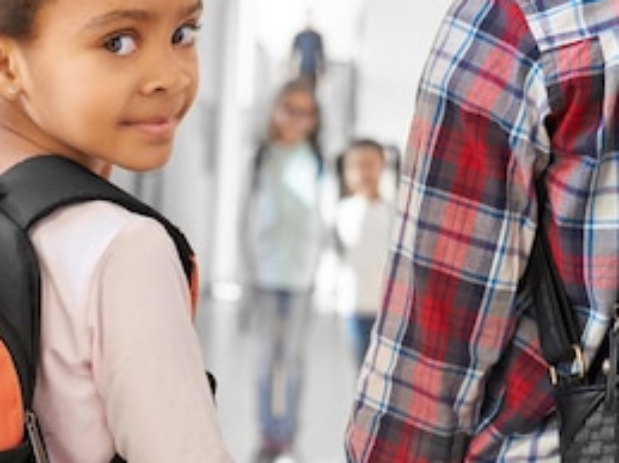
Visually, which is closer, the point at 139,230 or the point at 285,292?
the point at 139,230

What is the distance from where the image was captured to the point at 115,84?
148 cm

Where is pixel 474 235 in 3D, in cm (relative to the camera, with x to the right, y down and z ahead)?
(13, 0, 140)

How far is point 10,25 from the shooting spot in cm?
148

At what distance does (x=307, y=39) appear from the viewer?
21010 millimetres

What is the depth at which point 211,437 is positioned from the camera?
4.64 feet

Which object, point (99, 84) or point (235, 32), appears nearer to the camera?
point (99, 84)

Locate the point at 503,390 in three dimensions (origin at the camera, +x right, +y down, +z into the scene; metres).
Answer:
(0.16, 0.13, 1.45)

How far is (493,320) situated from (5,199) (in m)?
0.40

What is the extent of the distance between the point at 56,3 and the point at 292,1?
2341cm

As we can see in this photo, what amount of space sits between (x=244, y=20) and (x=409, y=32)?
3.16 meters

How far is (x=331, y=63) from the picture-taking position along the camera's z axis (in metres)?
24.8

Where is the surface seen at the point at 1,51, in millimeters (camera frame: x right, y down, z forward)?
(-264, -155, 1511)

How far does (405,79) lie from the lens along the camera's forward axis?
2622 cm

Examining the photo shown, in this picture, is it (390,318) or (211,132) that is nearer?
(390,318)

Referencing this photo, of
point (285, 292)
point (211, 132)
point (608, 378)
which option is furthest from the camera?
point (211, 132)

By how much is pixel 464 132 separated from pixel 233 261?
75.1ft

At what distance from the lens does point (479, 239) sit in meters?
1.40

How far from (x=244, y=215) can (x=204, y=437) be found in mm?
6500

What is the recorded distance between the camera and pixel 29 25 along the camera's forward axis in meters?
1.48

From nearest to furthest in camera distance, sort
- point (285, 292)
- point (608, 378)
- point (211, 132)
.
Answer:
point (608, 378) → point (285, 292) → point (211, 132)

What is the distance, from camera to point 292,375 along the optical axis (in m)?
7.75

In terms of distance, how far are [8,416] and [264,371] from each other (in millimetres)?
6419
